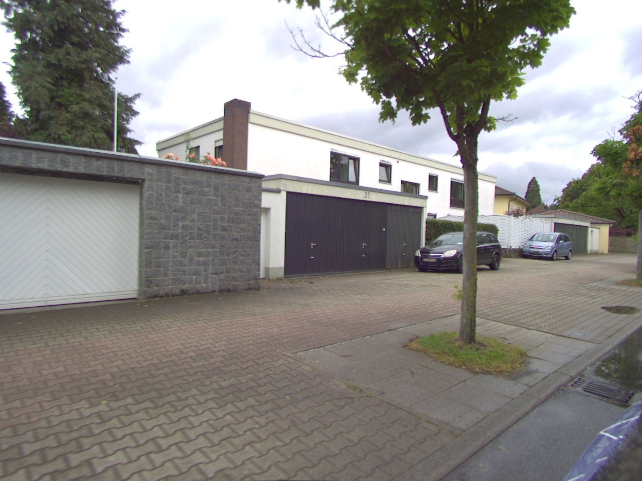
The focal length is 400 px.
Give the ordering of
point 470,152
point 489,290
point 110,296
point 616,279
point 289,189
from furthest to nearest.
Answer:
point 616,279, point 289,189, point 489,290, point 110,296, point 470,152

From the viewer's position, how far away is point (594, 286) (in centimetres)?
1205

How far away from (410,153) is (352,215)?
1466cm

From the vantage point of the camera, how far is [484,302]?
331 inches

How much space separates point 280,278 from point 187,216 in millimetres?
4701

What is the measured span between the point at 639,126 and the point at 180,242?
1412cm

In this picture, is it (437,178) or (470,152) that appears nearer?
(470,152)

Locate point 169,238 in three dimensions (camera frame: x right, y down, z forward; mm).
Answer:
(-2697, -34, 6885)

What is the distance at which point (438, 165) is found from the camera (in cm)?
2946

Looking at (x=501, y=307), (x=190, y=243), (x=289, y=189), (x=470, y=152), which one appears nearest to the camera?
(x=470, y=152)

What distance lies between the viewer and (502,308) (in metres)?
7.98

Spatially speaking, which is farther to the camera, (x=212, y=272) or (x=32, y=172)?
(x=212, y=272)

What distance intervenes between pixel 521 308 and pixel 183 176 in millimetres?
6856

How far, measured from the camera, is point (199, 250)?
733 centimetres

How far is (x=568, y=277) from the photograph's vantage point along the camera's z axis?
14099 mm

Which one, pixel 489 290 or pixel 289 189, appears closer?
pixel 489 290

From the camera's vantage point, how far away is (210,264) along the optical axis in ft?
24.6

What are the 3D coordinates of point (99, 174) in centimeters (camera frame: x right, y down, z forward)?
(-363, -103, 626)

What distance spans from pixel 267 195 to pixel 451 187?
2299 centimetres

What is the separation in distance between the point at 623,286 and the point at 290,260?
32.5 ft

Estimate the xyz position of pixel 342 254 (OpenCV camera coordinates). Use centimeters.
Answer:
(72, 47, 1369)

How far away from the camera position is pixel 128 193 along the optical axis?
6.71m

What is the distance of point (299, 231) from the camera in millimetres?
12199
